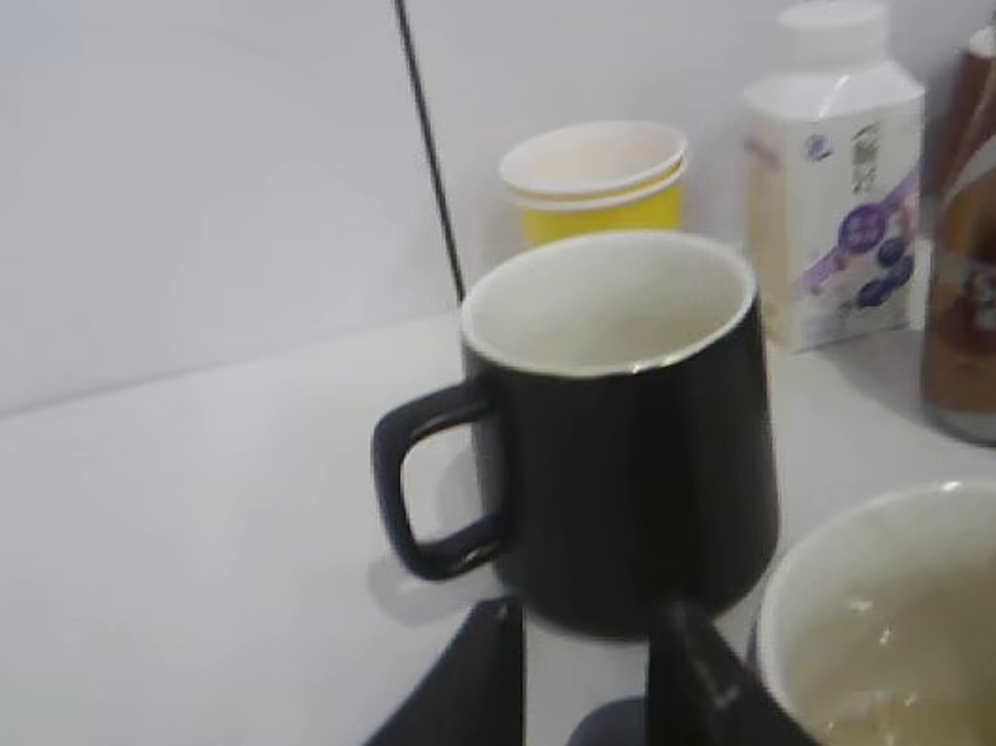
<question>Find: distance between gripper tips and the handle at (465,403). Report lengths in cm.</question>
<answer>12.6 cm</answer>
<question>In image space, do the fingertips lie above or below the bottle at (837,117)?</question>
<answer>below</answer>
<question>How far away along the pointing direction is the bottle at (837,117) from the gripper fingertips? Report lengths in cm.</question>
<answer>25.1 cm</answer>
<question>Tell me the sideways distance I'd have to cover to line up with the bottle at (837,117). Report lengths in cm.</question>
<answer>right 9.3 cm</answer>
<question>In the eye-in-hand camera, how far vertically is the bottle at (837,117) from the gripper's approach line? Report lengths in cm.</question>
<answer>up 5.7 cm</answer>
